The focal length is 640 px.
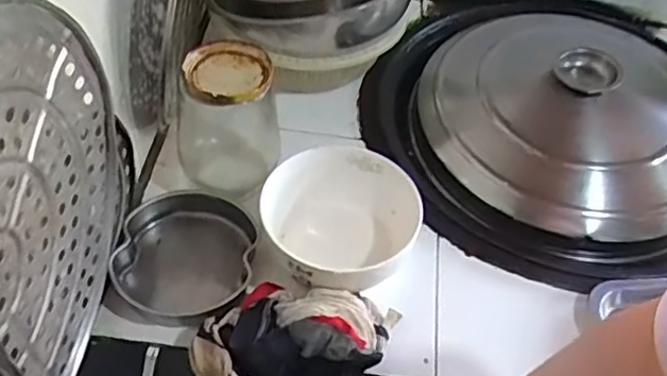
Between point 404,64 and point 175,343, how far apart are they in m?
0.49

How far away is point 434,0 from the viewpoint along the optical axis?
990mm

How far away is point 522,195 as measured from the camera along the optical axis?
2.348ft

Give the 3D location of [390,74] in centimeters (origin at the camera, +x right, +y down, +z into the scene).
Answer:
(7.7, -15.3, 86.9)

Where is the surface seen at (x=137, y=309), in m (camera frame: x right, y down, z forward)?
(-0.181, 0.113, 0.594)

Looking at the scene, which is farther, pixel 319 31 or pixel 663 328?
pixel 319 31

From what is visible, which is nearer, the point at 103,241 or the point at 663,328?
the point at 663,328

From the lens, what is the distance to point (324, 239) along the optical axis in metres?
0.67

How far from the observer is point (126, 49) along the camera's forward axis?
0.62m

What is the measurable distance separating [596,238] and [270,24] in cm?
42.9

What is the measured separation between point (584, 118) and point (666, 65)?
0.856ft

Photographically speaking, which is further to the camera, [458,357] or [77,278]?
[458,357]

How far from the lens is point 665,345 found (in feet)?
1.01

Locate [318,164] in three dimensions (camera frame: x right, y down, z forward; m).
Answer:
(-0.016, -0.024, 0.646)

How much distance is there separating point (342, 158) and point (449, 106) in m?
0.28

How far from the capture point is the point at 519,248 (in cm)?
67.6

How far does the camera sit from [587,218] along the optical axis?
0.69 metres

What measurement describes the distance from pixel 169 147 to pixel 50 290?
0.27 meters

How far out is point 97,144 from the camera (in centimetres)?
50.7

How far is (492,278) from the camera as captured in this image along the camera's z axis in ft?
2.16

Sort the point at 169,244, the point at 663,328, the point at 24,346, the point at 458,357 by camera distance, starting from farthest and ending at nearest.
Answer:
1. the point at 169,244
2. the point at 458,357
3. the point at 24,346
4. the point at 663,328

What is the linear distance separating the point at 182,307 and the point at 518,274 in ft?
1.12

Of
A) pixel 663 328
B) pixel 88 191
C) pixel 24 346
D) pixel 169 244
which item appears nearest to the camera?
pixel 663 328
